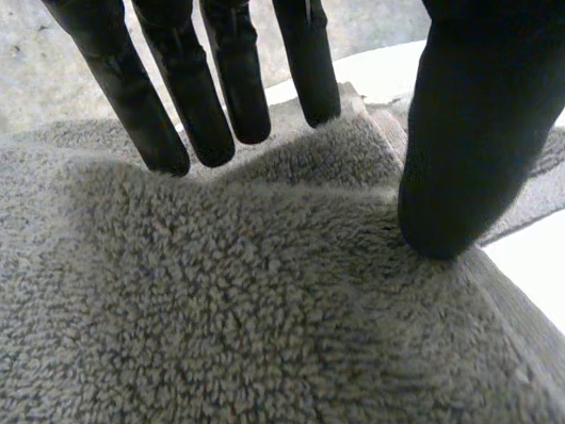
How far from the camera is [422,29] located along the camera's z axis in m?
0.941

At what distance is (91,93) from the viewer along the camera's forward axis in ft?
1.797

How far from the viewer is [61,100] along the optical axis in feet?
1.734

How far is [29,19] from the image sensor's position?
1.631 feet

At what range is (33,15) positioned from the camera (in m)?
0.498

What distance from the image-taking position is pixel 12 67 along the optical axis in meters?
0.494
